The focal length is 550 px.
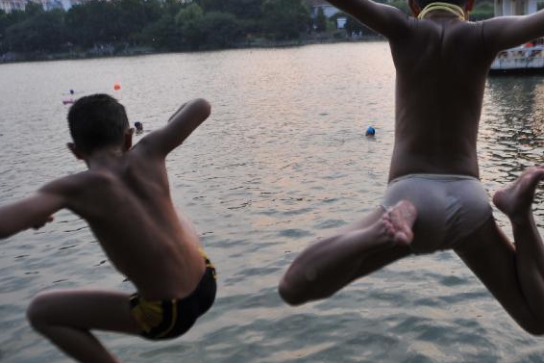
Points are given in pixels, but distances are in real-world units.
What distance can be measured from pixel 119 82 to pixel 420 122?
2128 inches

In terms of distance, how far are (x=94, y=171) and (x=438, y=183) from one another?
224cm

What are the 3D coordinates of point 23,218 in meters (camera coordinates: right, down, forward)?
(-1.36, 0.21, 3.17)

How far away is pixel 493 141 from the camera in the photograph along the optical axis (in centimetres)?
1856

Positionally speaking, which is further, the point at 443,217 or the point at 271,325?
the point at 271,325

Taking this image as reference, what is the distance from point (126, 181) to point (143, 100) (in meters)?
35.0

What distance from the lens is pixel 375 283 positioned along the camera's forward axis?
8.41 meters

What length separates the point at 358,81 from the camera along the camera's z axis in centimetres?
4033

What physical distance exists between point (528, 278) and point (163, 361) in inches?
182

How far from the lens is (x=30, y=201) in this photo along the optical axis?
3.28 m

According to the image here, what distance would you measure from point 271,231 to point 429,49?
805cm

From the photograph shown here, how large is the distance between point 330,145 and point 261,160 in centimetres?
265

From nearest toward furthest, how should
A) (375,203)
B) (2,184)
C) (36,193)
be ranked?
(36,193), (375,203), (2,184)

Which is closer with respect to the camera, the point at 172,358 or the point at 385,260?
the point at 385,260

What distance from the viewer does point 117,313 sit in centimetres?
395

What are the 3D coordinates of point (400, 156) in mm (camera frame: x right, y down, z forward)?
(891, -173, 3766)

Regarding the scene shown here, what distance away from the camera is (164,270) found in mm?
3890

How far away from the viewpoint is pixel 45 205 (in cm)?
334

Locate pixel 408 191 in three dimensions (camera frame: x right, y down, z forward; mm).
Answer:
(909, 64, 3613)

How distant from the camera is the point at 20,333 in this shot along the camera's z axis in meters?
7.99

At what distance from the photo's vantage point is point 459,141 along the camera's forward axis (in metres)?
3.65

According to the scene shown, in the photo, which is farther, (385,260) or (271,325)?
(271,325)

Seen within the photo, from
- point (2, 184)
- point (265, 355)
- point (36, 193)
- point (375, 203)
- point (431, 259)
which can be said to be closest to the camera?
point (36, 193)
